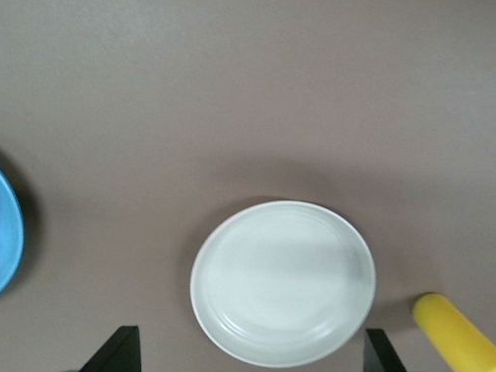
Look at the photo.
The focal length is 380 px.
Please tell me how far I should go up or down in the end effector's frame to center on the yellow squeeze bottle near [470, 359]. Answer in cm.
Down: 11.6 centimeters
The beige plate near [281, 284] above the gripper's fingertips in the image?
Yes
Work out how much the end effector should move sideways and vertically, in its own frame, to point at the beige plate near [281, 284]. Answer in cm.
Right: 1.3 centimeters, down: 6.8 centimeters
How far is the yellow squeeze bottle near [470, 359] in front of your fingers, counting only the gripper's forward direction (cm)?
Around 18.1 centimeters
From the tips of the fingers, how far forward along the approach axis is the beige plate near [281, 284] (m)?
Around 0.260 meters
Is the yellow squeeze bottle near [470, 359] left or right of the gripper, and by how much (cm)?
Right: 19.2 centimeters
